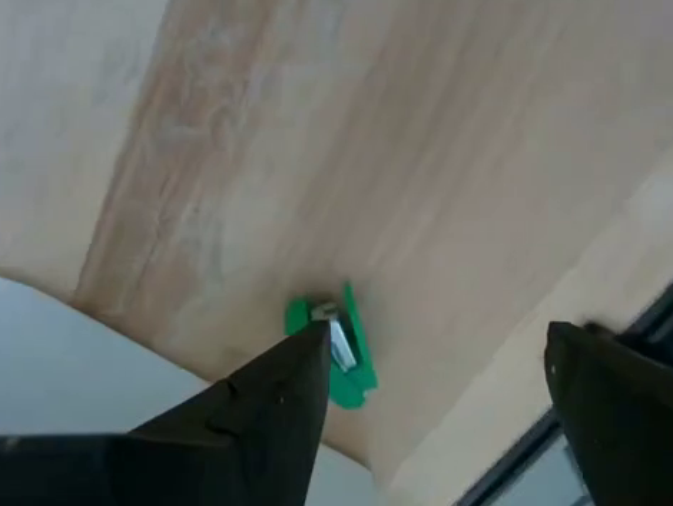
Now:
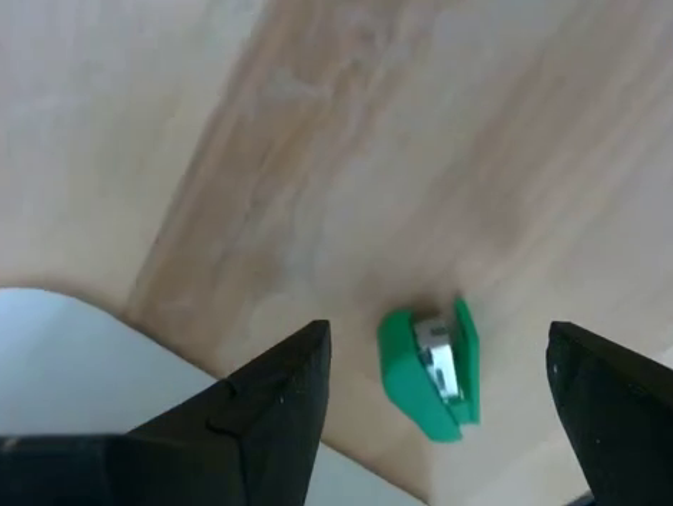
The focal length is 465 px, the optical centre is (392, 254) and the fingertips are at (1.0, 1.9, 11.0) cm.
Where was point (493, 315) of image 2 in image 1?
[376, 294]
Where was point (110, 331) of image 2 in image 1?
[60, 314]
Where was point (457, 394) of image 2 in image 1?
[355, 364]
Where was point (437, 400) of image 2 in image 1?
[338, 371]
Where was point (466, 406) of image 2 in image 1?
[364, 374]
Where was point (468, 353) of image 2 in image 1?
[356, 326]
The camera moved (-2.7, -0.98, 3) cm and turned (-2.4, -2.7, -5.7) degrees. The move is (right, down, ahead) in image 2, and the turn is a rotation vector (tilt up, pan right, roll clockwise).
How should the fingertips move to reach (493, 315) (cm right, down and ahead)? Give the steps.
In image 1: (376, 294)
Lens distortion: small
Corrected for the turn = (376, 294) rotated by (2.4, 2.7, 5.7) degrees = (395, 274)
Shift in x = 395 - 493 = -98 px
Pixels from centre = 395 - 392 = 3 px
Depth = (focal length * move right - pixels from centre * move ahead) / shift = (465 * (-2.7) - 3 * 3) / (-98) = (-1255.5 - 9) / (-98) = -1264.5 / (-98) = 12.9 cm
Right of the camera = (x - centre x) * depth / focal length = (493 - 392) * 12.9 / 465 = 2.8 cm
Down from the camera = (y - centre y) * depth / focal length = (315 - 254) * 12.9 / 465 = 1.7 cm
Offset = (right, down, depth) - fingertips = (2.8, 1.7, 12.9) - (1.0, 1.9, 11.0) = (1.8, -0.2, 1.9) cm
Between the fingers? no
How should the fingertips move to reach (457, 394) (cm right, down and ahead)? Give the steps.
In image 1: (355, 364)
Lens distortion: small
Corrected for the turn = (355, 364) rotated by (2.4, 2.7, 5.7) degrees = (368, 340)
Shift in x = 368 - 457 = -89 px
Pixels from centre = 368 - 392 = -24 px
Depth = (focal length * move right - pixels from centre * move ahead) / shift = (465 * (-2.7) - (-24) * 3) / (-89) = (-1255.5 - (-72)) / (-89) = -1183.5 / (-89) = 13.3 cm
Right of the camera = (x - centre x) * depth / focal length = (457 - 392) * 13.3 / 465 = 1.9 cm
Down from the camera = (y - centre y) * depth / focal length = (394 - 254) * 13.3 / 465 = 4.0 cm
Offset = (right, down, depth) - fingertips = (1.9, 4.0, 13.3) - (1.0, 1.9, 11.0) = (0.9, 2.1, 2.3) cm
Between the fingers? no
